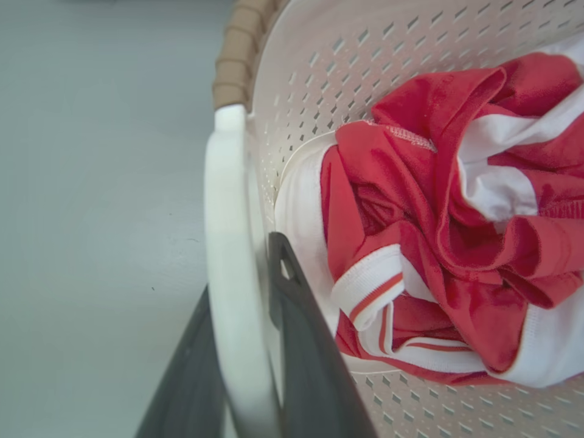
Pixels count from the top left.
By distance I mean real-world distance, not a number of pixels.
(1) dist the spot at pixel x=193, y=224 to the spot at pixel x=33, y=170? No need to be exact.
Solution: 14 centimetres.
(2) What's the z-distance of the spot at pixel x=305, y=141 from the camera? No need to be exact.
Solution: 18 centimetres.
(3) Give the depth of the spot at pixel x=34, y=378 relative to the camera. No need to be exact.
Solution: 20 centimetres.
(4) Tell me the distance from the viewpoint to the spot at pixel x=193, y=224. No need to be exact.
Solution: 23 centimetres.
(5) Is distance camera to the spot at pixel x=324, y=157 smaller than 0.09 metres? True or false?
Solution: False.
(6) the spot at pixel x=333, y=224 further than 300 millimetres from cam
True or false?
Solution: False.
